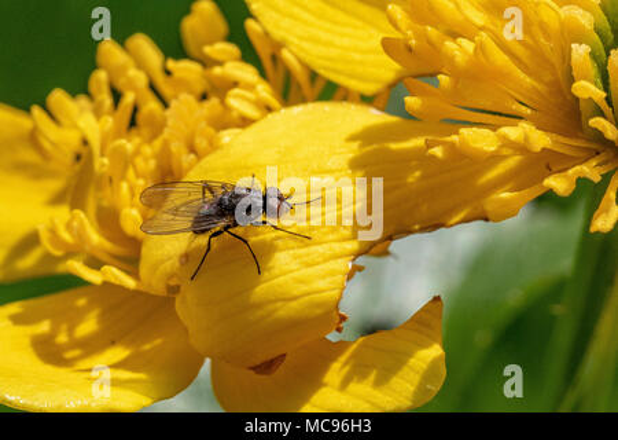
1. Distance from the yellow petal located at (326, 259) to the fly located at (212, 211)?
0.006 metres
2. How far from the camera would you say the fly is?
0.063 metres
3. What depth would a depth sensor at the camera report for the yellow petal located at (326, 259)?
0.060 metres
